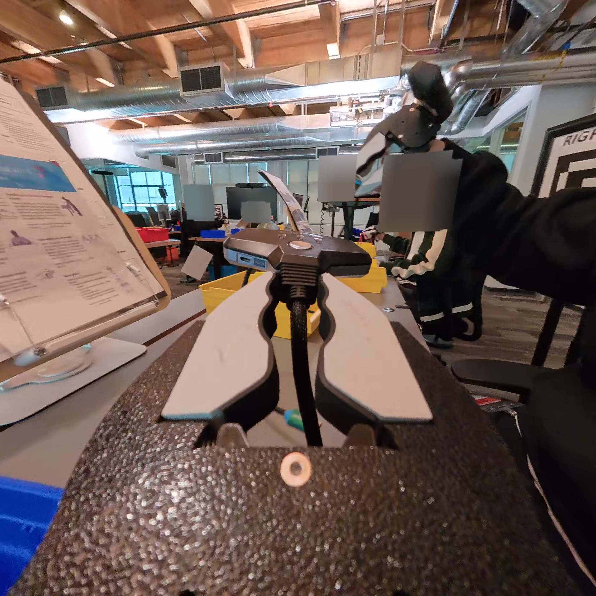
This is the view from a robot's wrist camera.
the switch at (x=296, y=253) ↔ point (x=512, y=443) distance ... 455 mm
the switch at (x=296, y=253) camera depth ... 154 mm
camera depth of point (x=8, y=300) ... 306 mm
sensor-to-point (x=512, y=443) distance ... 370 mm
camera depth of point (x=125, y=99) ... 3788 mm
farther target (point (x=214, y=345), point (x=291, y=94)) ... Point (x=291, y=94)
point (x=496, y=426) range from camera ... 403 mm
